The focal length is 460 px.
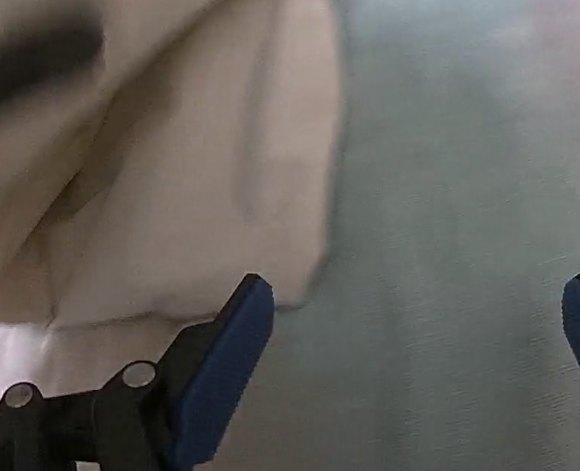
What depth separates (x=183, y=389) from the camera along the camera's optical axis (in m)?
0.081

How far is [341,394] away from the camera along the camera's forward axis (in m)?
0.169

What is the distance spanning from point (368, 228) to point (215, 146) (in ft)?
0.280

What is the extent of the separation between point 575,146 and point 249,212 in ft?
0.459

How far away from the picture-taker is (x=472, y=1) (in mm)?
204

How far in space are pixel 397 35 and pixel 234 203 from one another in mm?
118

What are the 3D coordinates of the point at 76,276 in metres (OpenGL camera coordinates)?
(-0.122, -0.026, -0.241)

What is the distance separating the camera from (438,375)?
15.4 centimetres

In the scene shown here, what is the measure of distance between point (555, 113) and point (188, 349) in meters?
0.164

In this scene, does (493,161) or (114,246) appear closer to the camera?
(493,161)

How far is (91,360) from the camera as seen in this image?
0.745 ft

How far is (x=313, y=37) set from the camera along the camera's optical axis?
8.52 inches

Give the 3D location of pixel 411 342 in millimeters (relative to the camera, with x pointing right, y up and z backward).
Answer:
(42, -40, -163)

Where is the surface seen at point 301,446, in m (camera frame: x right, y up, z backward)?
(0.000, -0.083, -0.170)

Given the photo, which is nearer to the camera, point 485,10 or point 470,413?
point 470,413

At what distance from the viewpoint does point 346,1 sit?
0.243 metres

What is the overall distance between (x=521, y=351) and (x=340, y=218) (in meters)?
0.090

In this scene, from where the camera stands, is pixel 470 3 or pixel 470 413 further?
pixel 470 3

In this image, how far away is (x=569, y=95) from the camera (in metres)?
0.161

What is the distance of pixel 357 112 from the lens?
0.682 feet

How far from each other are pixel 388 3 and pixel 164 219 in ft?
0.542
